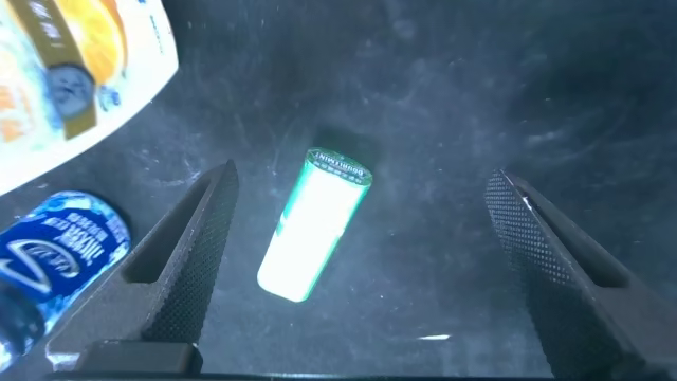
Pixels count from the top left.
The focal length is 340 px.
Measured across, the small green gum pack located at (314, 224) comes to 30 mm.
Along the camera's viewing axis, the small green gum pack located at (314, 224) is 158 mm out.
